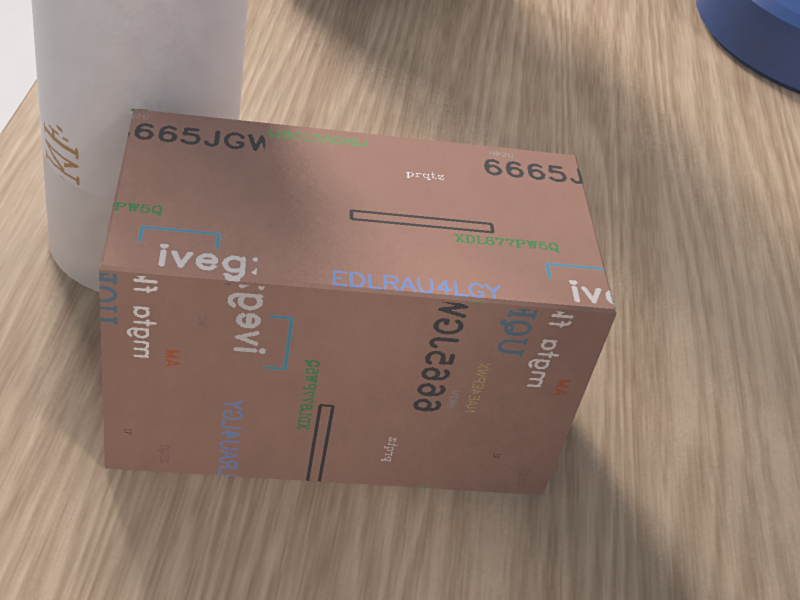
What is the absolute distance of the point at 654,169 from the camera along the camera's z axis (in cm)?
46.5

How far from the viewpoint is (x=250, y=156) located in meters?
0.303

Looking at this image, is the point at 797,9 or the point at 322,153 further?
the point at 797,9

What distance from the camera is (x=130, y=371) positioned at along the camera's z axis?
28.9 cm

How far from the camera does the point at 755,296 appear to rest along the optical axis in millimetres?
416

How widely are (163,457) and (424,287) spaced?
0.303 ft

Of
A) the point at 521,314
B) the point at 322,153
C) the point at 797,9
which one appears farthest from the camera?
the point at 797,9

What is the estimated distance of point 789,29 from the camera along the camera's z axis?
51.1 cm

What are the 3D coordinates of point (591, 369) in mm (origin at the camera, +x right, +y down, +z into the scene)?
(50, 18, 296)

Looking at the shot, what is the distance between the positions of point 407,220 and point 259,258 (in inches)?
1.66

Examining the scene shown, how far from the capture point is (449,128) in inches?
18.21

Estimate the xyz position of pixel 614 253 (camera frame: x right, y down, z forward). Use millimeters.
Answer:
(79, -17, 421)

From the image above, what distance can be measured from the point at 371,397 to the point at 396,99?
20.3 cm

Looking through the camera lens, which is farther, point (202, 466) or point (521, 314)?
point (202, 466)

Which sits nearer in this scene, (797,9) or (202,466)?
(202,466)

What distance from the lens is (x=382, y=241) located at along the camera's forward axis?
287 mm

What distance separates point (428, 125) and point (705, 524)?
0.662 ft

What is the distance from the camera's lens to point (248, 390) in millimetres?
296

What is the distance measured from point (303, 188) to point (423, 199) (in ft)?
0.104

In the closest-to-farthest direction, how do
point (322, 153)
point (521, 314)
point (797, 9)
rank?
1. point (521, 314)
2. point (322, 153)
3. point (797, 9)

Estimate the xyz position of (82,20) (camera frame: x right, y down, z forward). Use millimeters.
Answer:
(-83, -73, 299)

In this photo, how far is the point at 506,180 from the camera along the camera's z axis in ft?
1.029

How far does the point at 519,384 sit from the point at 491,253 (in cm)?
3.6
